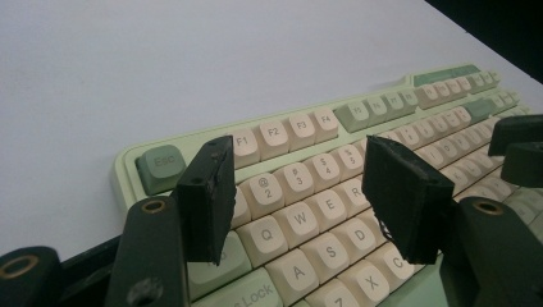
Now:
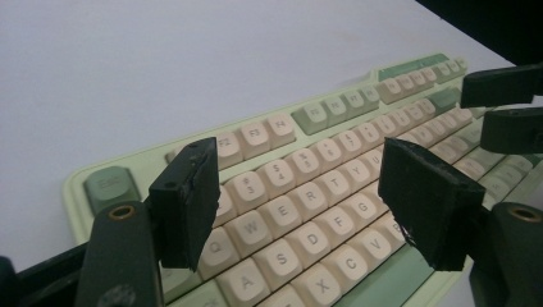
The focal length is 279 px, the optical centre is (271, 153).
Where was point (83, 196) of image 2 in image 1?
[136, 173]
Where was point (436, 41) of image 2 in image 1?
[462, 53]
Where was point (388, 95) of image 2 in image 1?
[426, 100]
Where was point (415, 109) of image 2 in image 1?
[452, 116]
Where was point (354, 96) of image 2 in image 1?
[394, 98]
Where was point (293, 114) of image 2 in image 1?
[335, 111]
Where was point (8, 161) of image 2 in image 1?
[53, 135]
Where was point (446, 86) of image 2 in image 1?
[479, 97]
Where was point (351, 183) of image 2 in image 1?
hidden
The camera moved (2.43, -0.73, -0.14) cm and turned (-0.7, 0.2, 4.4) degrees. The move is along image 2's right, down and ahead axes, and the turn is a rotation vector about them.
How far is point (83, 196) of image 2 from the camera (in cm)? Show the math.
Same point in image 1: (136, 173)
Lens distortion: small
Corrected for the turn = (136, 173) rotated by (0.7, -0.2, -4.4) degrees = (137, 180)
Disparity in x = 137 - 83 = 54 px
Pixels from centre = 137 - 271 = -134 px
Depth = (focal length * move right - pixels from centre * move ahead) / disparity = (279 * 2.43 - (-134) * (-0.14)) / 54 = (677.97 - 18.76) / 54 = 659.21 / 54 = 12.2 cm
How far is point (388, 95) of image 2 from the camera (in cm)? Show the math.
Same point in image 1: (426, 100)
Lens distortion: small
Corrected for the turn = (426, 100) rotated by (0.7, -0.2, -4.4) degrees = (420, 85)
Disparity in x = 420 - 388 = 32 px
Pixels from centre = 420 - 271 = 149 px
Depth = (focal length * move right - pixels from centre * move ahead) / disparity = (279 * 2.43 - 149 * (-0.14)) / 32 = (677.97 - (-20.86)) / 32 = 698.83 / 32 = 21.8 cm
